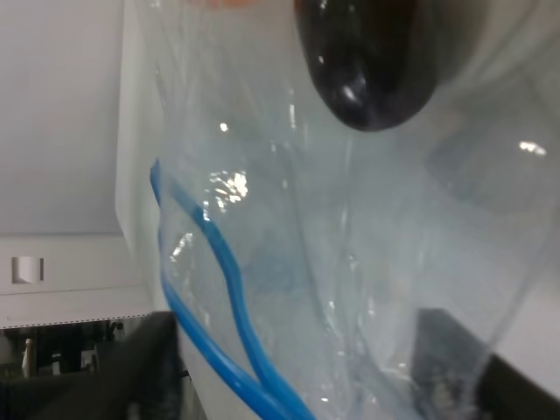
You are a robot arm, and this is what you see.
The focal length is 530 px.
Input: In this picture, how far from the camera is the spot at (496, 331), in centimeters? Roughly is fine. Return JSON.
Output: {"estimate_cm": 17}
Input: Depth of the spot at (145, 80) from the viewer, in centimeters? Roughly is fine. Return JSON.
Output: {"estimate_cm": 63}
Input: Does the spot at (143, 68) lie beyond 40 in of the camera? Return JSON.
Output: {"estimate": false}
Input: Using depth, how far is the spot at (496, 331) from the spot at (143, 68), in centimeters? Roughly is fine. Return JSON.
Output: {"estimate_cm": 56}
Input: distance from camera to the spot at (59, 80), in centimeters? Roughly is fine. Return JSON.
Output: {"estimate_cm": 80}
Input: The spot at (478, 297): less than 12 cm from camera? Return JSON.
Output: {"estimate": false}
